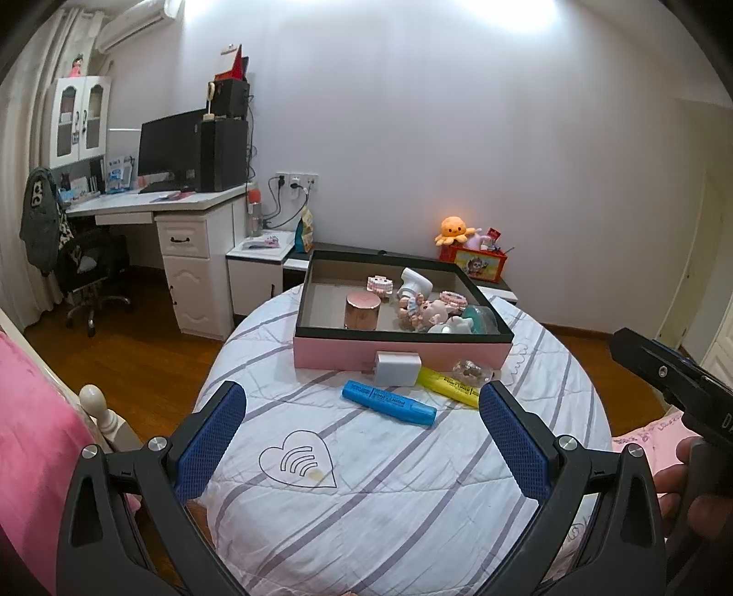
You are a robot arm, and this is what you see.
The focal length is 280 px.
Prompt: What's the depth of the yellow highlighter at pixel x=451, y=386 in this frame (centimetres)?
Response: 30.5

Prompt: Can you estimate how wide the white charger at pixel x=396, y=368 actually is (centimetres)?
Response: 5.1

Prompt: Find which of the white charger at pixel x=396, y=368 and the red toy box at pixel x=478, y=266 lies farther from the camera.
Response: red toy box

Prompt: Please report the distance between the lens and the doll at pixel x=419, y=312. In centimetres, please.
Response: 39.2

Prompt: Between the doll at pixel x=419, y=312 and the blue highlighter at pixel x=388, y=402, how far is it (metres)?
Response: 0.156

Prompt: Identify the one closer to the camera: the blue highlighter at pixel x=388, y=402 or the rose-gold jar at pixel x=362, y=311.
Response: blue highlighter

